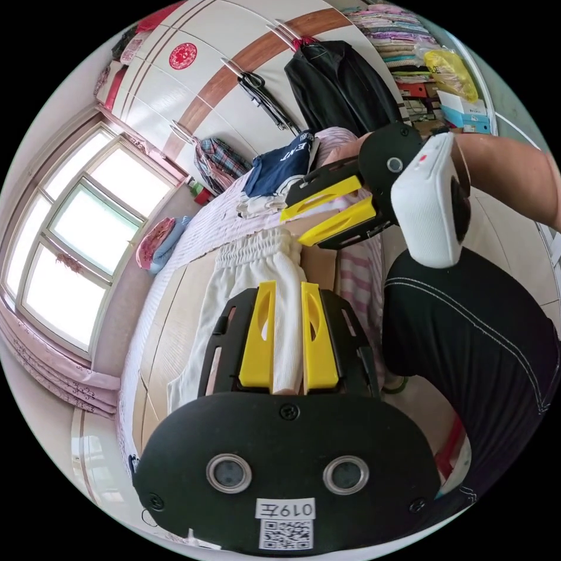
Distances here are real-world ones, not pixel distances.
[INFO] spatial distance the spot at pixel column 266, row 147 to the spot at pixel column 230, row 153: 0.52 m
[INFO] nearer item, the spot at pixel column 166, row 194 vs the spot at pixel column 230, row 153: the spot at pixel column 230, row 153
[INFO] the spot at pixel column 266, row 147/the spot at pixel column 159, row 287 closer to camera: the spot at pixel column 159, row 287
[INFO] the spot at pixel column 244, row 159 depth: 2.03 m
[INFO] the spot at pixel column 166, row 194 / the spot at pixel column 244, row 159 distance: 2.09 m
